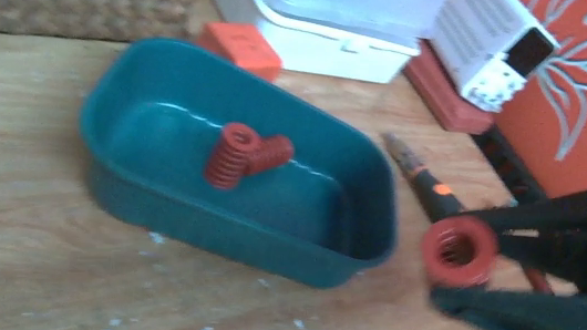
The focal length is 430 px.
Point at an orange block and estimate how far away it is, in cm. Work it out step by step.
Pixel: (238, 43)
Opposite edges: (206, 25), (280, 64)
Size in the image = sqrt((280 - 206)^2 + (64 - 25)^2) = 84 px
True size: about 7.6 cm
Distance from the camera = focal length * true size / size in the image = 430 * 7.6 / 84 = 38.9 cm
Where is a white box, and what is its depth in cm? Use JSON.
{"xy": [310, 47], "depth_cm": 51.6}
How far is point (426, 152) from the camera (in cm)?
61.9
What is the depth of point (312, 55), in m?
0.532
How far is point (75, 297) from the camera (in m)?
0.264
